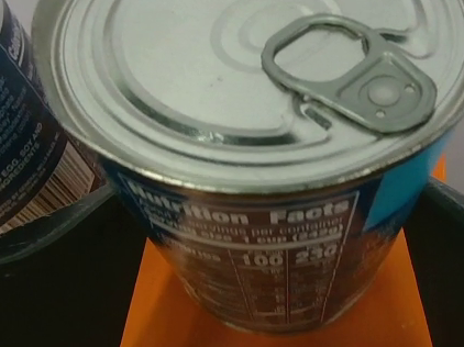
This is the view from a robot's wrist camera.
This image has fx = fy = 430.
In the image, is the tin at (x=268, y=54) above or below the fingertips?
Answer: above
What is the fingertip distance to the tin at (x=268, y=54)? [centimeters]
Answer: 8.1
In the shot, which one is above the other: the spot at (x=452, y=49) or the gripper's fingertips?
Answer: the spot at (x=452, y=49)
